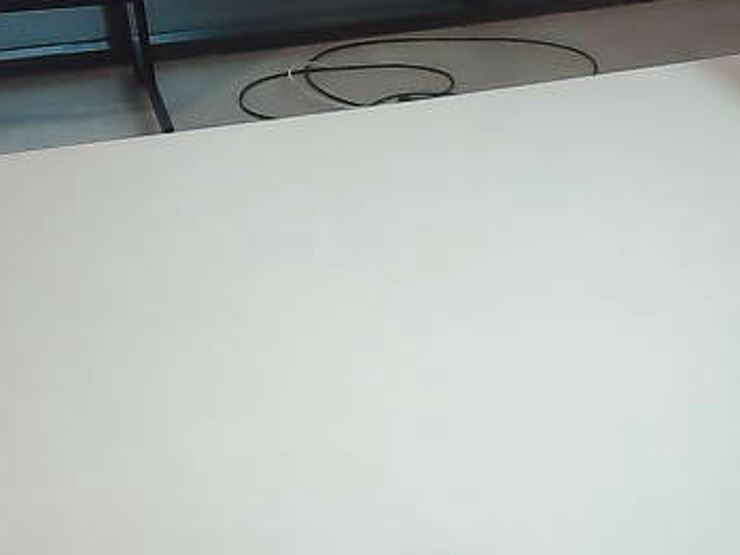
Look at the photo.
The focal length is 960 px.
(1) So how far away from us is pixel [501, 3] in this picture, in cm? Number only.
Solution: 290.2
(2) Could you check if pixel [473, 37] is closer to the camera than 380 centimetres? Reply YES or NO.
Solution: YES
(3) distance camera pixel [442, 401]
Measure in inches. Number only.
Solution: 18.3
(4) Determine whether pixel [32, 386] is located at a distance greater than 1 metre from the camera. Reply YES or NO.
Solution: NO
